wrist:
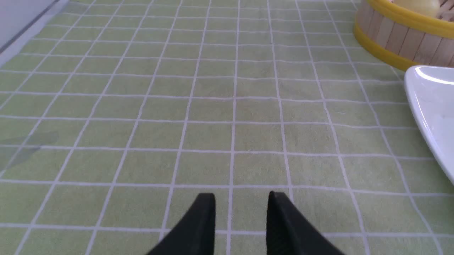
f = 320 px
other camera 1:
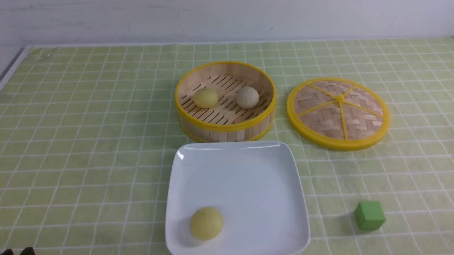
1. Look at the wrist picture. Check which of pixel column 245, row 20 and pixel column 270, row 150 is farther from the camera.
Pixel column 245, row 20 is the farther one.
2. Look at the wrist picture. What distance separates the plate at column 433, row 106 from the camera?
Depth: 32.4 cm.
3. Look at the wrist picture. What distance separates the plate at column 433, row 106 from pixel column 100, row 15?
Approximately 46.2 cm.
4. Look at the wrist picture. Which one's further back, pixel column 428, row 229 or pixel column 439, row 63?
It's pixel column 439, row 63.
